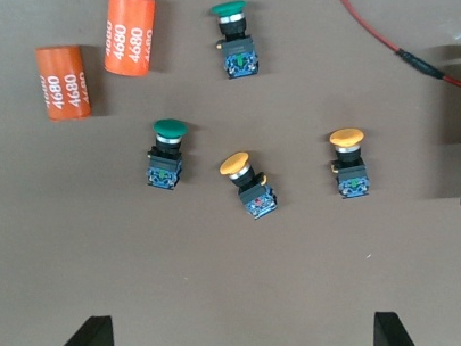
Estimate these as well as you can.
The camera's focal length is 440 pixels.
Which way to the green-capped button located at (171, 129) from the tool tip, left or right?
left

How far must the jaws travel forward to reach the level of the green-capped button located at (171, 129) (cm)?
approximately 34.9 centimetres

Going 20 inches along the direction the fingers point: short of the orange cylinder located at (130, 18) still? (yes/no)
no

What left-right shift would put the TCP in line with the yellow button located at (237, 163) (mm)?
left 34 millimetres

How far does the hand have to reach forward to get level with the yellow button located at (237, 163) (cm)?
approximately 35.5 centimetres

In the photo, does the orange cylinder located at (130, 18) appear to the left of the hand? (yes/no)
yes

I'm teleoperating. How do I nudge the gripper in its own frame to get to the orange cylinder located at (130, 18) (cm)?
left 13.8 centimetres, then up 17.9 centimetres, then forward 30.2 centimetres

